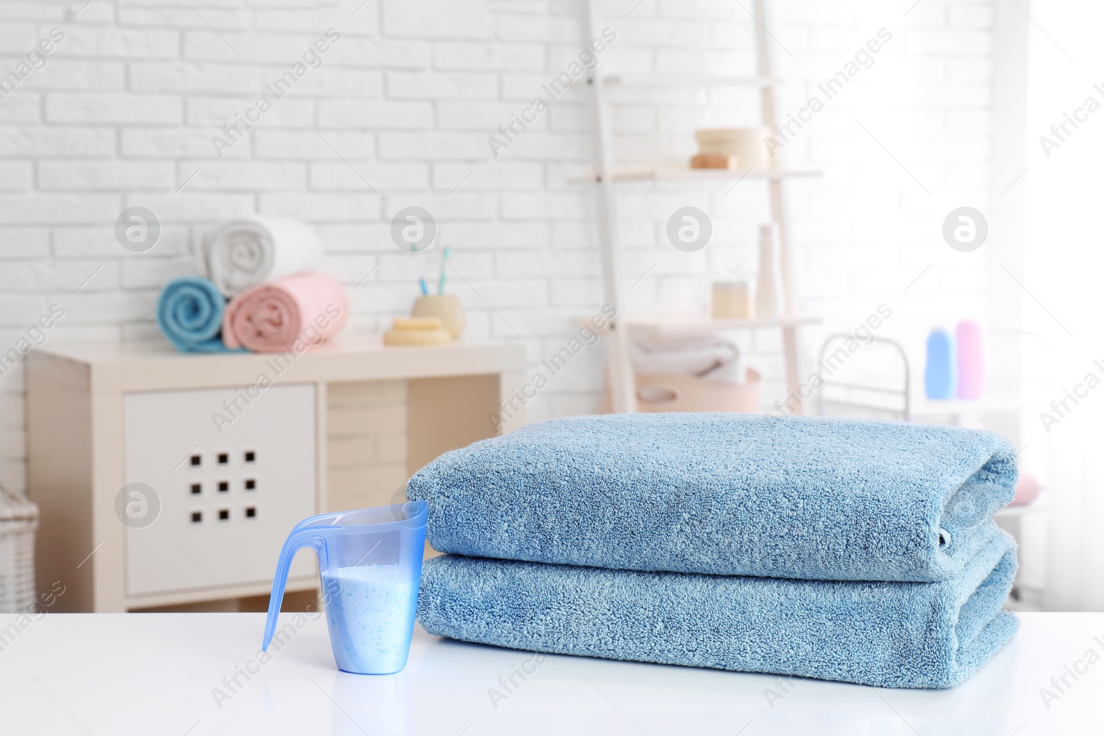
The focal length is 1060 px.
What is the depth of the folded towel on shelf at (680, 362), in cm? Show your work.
Edge pixels: (629, 349), (740, 361)
Real span: about 23.4 cm
Span in pixels = sqrt((740 - 629)^2 + (361 - 349)^2) = 112 px
Depth = focal length * real span / span in pixels = 1060 * 23.4 / 112 = 221.5 cm
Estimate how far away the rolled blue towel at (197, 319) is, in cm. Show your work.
Edge pixels: (193, 275), (193, 352)
Real span: about 13.4 cm
Span in pixels = 352 - 275 = 77 px
Depth = focal length * real span / span in pixels = 1060 * 13.4 / 77 = 184.5 cm
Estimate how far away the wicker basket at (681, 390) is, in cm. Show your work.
Edge pixels: (603, 392), (759, 391)
Real span: about 32.1 cm
Span in pixels = sqrt((759 - 603)^2 + (392 - 391)^2) = 156 px
Depth = focal length * real span / span in pixels = 1060 * 32.1 / 156 = 218.1 cm
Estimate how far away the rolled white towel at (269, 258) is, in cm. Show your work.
Edge pixels: (207, 270), (315, 232)
Real span: about 20.3 cm
Span in pixels = sqrt((315 - 207)^2 + (270 - 232)^2) = 114 px
Depth = focal length * real span / span in pixels = 1060 * 20.3 / 114 = 188.8 cm
